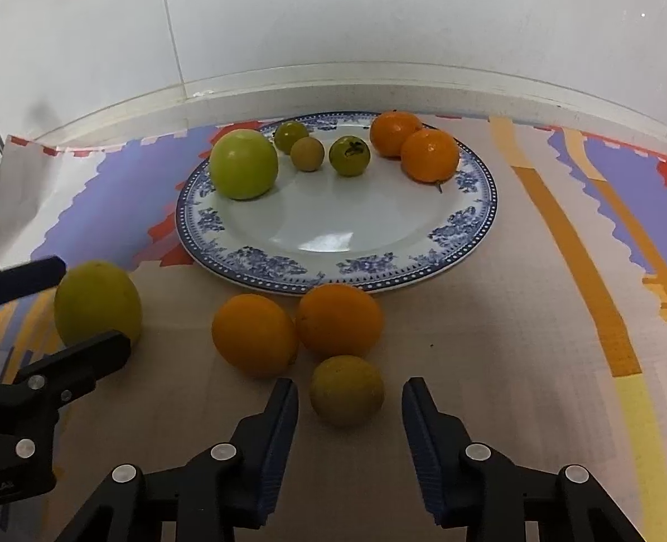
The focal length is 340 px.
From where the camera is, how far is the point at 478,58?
0.870ft

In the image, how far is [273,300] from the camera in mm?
168

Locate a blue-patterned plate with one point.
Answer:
(400, 222)

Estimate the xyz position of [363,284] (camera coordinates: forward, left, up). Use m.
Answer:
(0.159, -0.014, -0.006)

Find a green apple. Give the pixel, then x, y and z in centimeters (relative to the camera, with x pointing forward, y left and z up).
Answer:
(243,165), at (21.1, 5.8, 6.9)

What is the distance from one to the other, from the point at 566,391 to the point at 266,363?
0.133m

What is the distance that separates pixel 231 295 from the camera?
17.6 centimetres

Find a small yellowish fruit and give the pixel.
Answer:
[346,388]

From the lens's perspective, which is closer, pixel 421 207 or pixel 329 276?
pixel 329 276

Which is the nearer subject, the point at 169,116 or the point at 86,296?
the point at 86,296

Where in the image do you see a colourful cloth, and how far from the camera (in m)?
[595,301], 0.155 m

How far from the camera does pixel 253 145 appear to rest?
0.693ft

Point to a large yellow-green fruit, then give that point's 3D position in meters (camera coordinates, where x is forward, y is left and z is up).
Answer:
[98, 310], at (0.128, 0.106, -0.016)

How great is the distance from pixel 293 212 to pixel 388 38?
201 mm

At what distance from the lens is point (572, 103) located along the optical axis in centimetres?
27.2

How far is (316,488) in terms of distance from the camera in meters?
0.108

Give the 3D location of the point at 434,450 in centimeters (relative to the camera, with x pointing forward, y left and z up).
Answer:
(7.1, -2.4, -4.2)

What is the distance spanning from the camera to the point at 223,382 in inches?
5.56

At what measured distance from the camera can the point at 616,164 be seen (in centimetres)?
26.0

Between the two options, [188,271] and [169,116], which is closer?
[188,271]

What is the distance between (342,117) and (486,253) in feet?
0.628

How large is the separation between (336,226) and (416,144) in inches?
3.14
